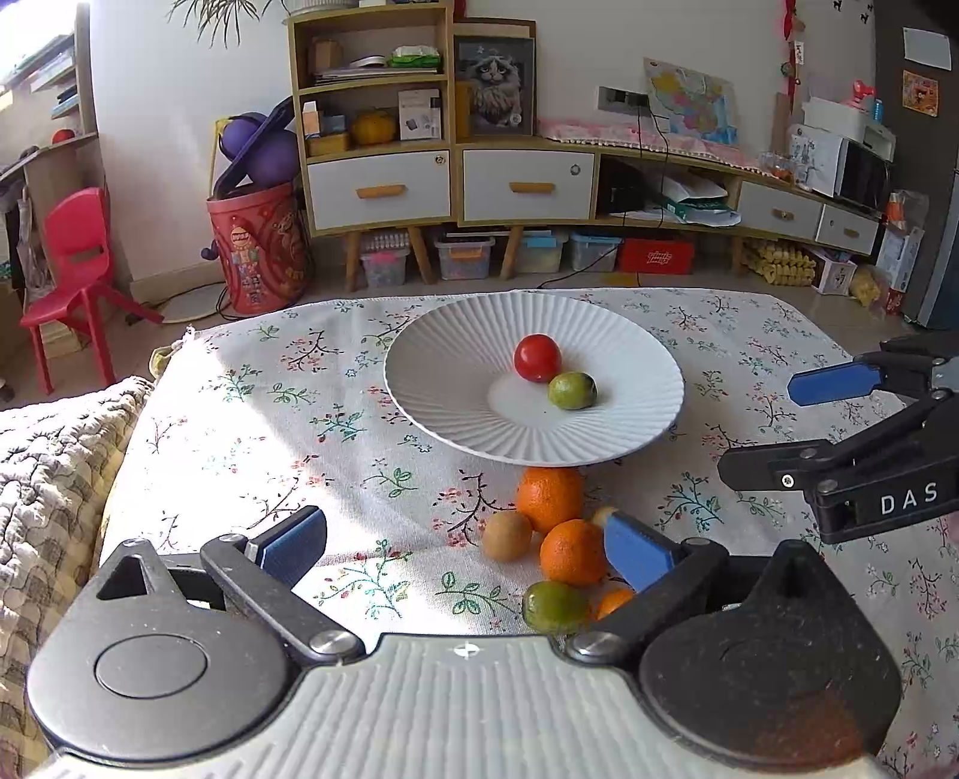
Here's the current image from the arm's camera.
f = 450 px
Up or down in the image: which way must the red tomato at x=537, y=357 move to reach the brown fruit at x=507, y=535? Answer: down
Judging by the image, which way, down or up, should the red bin at x=258, y=246 go to reach the green fruit at x=573, y=390? Answer: down
Along the horizontal axis of the image, is the red bin at x=258, y=246 left or right of the green fruit at x=573, y=390? Answer: left
The red bin at x=258, y=246 is the target. Which way does the white ribbed plate at x=444, y=384 have to move in the image to reach it, right or left? Answer: left
On screen, relative to the brown fruit at x=507, y=535, is the white ribbed plate at x=444, y=384 up or down? Answer: up
Taking the red bin at x=258, y=246 as reference, does the brown fruit at x=507, y=535 lie to the right or left of it in the picture? Answer: right
Keeping the red tomato at x=537, y=357 where it is, which way must the red bin at x=258, y=246 be moved to reach it, right or left? Answer: right
